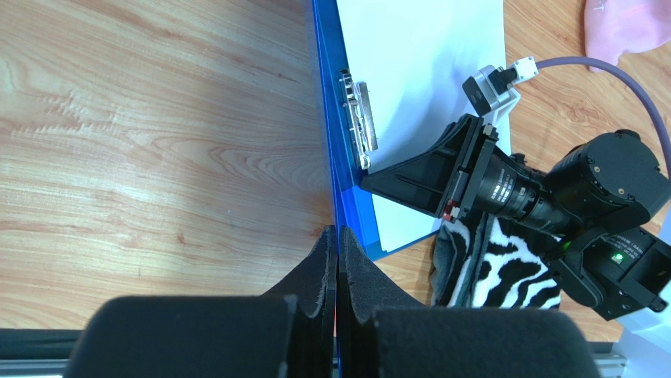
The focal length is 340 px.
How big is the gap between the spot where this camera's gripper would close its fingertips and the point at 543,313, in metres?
0.119

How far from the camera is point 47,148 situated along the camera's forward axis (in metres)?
0.245

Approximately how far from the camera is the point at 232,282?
0.324m

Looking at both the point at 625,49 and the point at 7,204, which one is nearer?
the point at 7,204

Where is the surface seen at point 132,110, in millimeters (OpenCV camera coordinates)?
(-162, -64, 262)

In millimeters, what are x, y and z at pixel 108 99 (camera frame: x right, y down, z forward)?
(-175, -70, 254)

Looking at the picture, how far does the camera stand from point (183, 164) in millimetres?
286

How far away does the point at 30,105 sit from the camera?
0.236 meters

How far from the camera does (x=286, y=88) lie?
0.311 meters

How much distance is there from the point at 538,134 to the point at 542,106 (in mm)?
38

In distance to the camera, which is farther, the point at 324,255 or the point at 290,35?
the point at 290,35

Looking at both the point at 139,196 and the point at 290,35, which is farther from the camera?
the point at 290,35

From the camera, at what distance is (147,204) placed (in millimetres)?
280

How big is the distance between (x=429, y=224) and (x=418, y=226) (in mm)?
16

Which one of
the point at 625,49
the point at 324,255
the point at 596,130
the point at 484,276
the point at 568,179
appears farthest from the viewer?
the point at 596,130

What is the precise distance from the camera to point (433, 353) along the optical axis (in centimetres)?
3.0

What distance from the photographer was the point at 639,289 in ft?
0.903

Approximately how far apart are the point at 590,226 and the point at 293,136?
26.9 cm

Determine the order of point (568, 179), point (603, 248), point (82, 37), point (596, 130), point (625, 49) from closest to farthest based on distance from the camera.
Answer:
point (82, 37), point (568, 179), point (603, 248), point (625, 49), point (596, 130)

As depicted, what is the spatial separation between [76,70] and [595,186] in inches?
15.22

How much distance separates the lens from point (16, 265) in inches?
9.85

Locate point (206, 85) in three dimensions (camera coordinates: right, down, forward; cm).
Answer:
(-11.1, -8.9, 28.2)

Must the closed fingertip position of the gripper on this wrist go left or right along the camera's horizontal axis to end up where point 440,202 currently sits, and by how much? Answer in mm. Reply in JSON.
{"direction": "right", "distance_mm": 88}

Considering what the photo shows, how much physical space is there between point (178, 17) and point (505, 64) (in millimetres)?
355

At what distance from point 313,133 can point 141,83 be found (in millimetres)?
149

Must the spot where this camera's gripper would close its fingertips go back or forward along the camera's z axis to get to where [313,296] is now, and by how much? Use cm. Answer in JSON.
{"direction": "back", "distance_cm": 7.5}

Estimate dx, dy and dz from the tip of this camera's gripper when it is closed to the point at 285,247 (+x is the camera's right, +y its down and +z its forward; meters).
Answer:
(-0.054, 0.036, 0.192)
